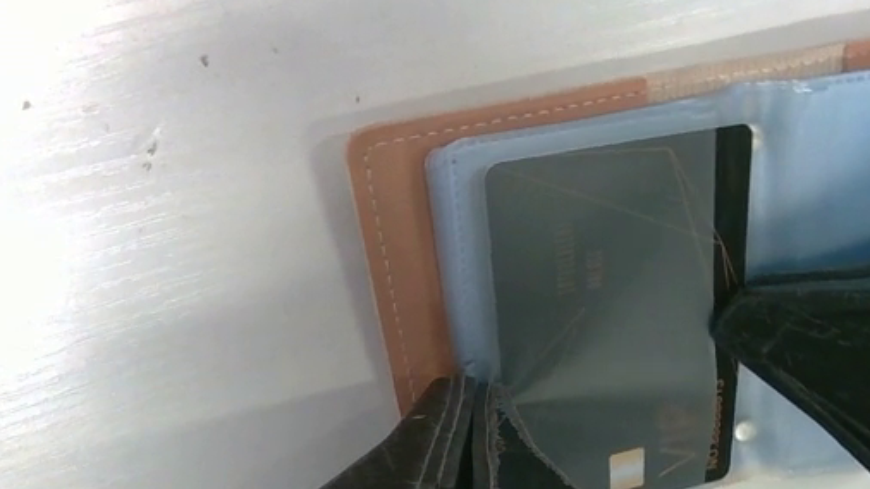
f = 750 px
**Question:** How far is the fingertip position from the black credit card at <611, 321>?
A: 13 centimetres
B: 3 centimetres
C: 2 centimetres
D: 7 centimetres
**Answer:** B: 3 centimetres

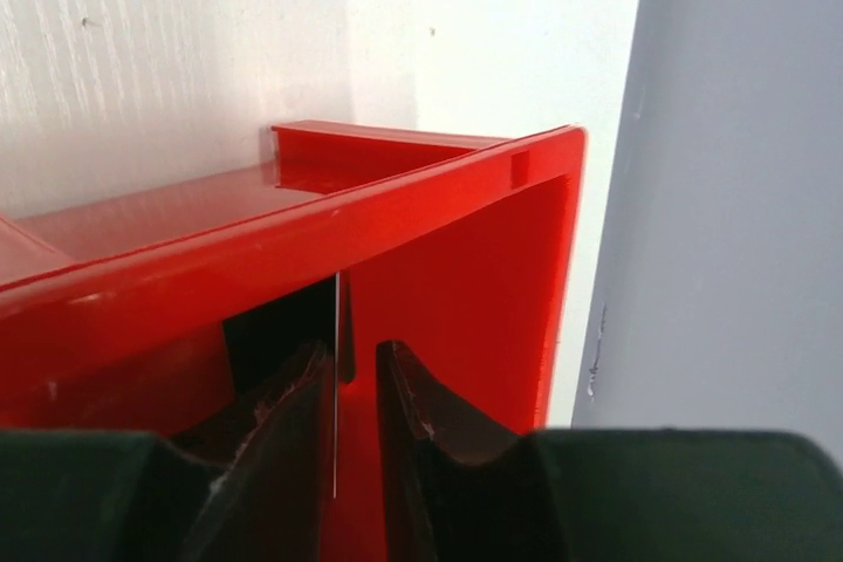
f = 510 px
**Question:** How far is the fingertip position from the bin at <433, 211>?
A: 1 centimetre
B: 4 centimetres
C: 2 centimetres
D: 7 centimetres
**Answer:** D: 7 centimetres

